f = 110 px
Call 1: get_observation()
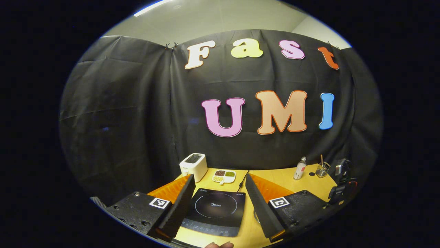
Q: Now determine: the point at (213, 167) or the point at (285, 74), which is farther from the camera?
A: That's the point at (213, 167).
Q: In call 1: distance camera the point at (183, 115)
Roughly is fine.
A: Its depth is about 83 cm.
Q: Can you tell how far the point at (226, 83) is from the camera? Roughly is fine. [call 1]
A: 67 cm or so.
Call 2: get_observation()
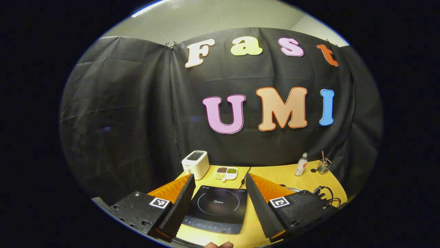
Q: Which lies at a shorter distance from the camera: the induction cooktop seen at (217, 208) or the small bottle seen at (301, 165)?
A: the induction cooktop
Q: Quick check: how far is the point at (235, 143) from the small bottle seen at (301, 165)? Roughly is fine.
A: Close to 49 cm.
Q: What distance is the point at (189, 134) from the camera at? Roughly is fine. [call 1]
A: About 85 cm.
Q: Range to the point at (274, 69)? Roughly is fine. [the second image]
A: Around 55 cm.
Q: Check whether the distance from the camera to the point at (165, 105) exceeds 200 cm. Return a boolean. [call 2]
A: False
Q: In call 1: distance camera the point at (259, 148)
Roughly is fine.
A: Approximately 71 cm.
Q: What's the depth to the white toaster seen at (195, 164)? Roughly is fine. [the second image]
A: It's about 64 cm away.
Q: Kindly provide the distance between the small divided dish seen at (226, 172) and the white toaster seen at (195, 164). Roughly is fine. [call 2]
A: Just about 24 cm.
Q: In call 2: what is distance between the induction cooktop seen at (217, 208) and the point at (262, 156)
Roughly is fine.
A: roughly 53 cm
